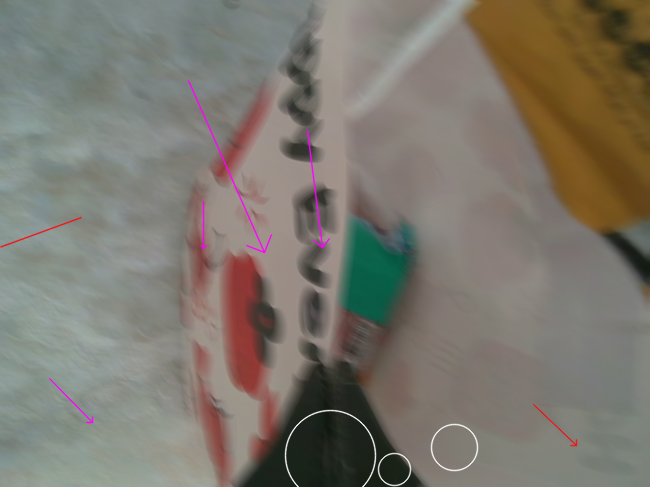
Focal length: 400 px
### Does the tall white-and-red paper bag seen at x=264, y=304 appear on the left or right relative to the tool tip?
Left

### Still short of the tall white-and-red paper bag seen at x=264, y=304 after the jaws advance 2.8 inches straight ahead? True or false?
False

